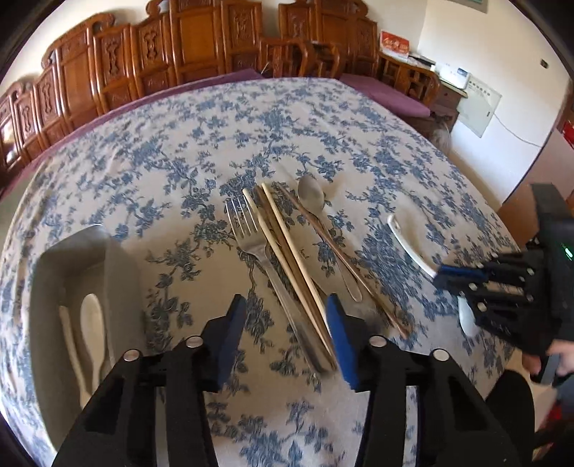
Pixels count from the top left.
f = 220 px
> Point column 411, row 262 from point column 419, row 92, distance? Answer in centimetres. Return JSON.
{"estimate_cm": 130.1}
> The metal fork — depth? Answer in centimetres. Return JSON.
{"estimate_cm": 20.9}
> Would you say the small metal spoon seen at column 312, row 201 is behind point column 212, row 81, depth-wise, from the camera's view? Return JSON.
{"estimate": false}
